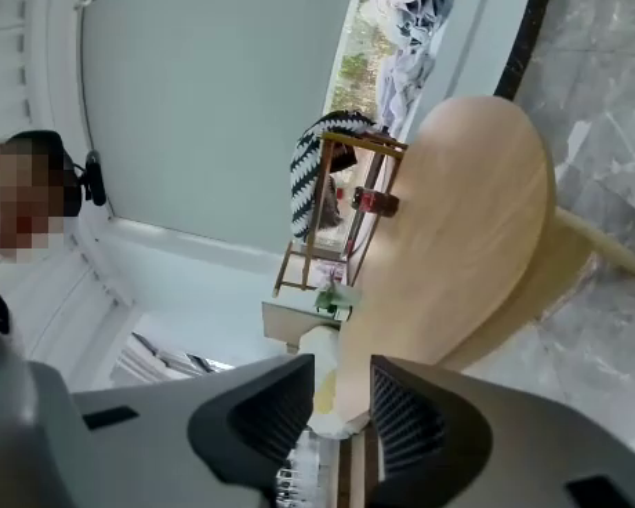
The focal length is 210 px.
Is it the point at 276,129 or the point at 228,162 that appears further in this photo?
the point at 228,162

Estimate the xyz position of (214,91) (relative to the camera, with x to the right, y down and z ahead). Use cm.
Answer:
(-54.8, -82.3, 88.1)

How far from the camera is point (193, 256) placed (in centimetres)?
146.2

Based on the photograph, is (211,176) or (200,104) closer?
(200,104)

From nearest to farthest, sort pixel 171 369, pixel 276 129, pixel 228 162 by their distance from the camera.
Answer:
pixel 276 129
pixel 228 162
pixel 171 369

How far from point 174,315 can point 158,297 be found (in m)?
0.32

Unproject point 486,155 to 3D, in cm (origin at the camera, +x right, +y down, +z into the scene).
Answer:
(20.8, -12.7, 19.8)

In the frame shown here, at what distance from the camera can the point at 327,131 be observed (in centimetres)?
56.5

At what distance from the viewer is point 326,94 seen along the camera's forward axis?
837 mm

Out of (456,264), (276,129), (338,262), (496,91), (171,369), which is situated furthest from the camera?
(171,369)

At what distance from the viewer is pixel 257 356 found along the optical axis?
2575 mm

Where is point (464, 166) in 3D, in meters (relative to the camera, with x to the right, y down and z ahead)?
(0.209, -0.130, 0.246)

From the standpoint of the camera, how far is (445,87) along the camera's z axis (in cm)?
57.5

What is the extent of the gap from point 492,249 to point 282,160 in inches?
43.74

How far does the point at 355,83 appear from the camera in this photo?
96.1 cm

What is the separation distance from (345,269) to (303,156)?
819 mm

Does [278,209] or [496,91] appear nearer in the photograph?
[496,91]

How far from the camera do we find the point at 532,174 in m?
0.13

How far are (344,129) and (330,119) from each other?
0.254ft

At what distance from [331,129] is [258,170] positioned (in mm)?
693

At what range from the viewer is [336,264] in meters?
1.43

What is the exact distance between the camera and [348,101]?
1022 mm

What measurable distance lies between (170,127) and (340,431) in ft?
7.23
